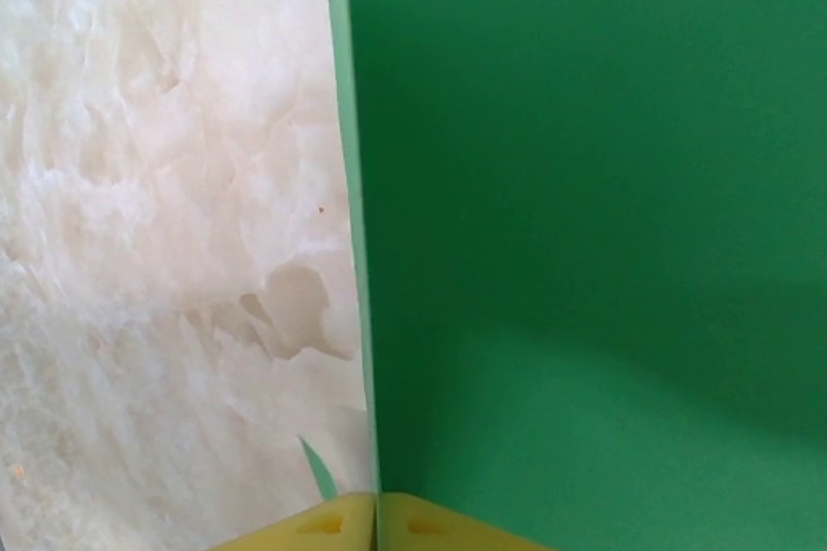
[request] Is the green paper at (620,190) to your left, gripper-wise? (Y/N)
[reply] N
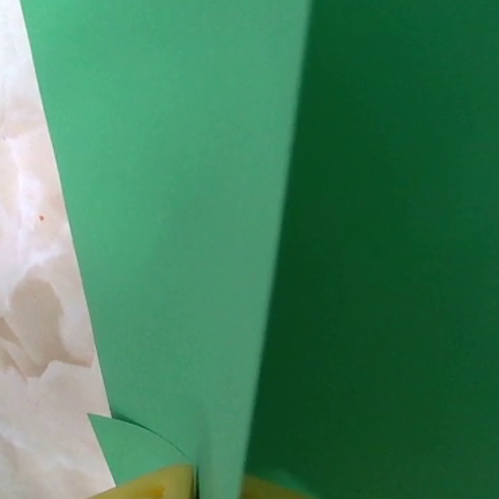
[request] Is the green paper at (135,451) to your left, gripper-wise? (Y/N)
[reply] Y
